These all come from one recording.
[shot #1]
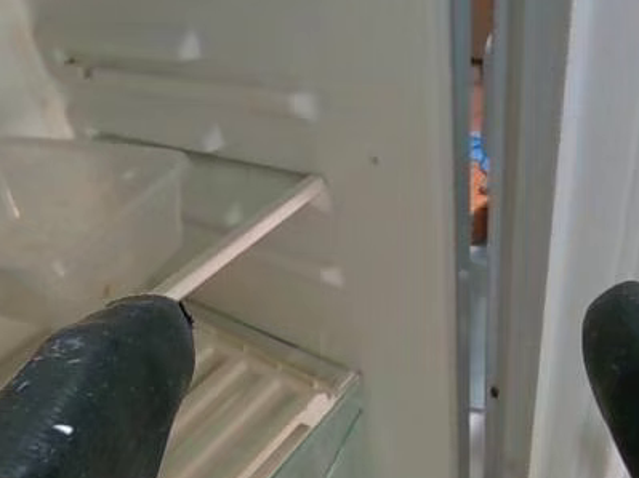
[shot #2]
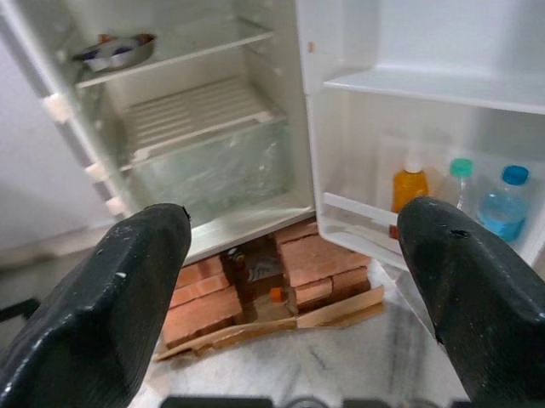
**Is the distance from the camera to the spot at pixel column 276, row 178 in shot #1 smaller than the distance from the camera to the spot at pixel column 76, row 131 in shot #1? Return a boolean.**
true

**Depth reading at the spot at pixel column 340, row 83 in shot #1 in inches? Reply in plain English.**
The depth of the spot at pixel column 340, row 83 in shot #1 is 14.7 inches.

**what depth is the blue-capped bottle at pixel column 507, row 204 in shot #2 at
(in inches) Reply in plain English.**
Relative to the camera, the blue-capped bottle at pixel column 507, row 204 in shot #2 sits at a depth of 19.2 inches.

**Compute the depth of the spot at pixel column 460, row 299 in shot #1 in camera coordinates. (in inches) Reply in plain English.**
The camera is separated from the spot at pixel column 460, row 299 in shot #1 by 16.4 inches.

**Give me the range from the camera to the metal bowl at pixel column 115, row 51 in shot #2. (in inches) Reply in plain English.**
The estimated depth of the metal bowl at pixel column 115, row 51 in shot #2 from the camera is 24.3 inches.

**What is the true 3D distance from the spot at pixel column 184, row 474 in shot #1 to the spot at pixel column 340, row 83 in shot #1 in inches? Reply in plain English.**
The distance separating the spot at pixel column 184, row 474 in shot #1 and the spot at pixel column 340, row 83 in shot #1 is roughly 10.7 inches.

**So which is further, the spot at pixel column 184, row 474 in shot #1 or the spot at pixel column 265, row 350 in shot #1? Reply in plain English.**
For the spot at pixel column 184, row 474 in shot #1 versus the spot at pixel column 265, row 350 in shot #1, the deeper object is the spot at pixel column 265, row 350 in shot #1.

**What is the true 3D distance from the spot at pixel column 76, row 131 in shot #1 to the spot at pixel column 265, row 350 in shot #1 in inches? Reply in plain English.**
The 3D distance between the spot at pixel column 76, row 131 in shot #1 and the spot at pixel column 265, row 350 in shot #1 comes to 9.1 inches.

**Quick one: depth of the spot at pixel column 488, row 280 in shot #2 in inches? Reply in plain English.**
The picture puts the spot at pixel column 488, row 280 in shot #2 at a depth of 2.5 inches.

